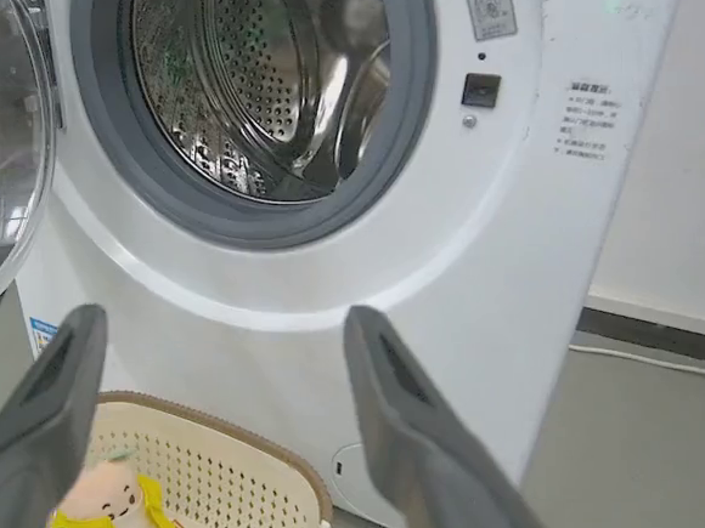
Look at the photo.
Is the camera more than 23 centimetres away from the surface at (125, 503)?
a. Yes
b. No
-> a. Yes
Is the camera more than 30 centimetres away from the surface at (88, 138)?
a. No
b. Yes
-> b. Yes
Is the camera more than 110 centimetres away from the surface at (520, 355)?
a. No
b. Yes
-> a. No
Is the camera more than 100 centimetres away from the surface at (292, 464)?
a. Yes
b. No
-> b. No
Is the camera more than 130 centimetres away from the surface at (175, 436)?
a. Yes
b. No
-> b. No
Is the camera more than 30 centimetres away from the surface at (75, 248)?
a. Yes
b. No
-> a. Yes
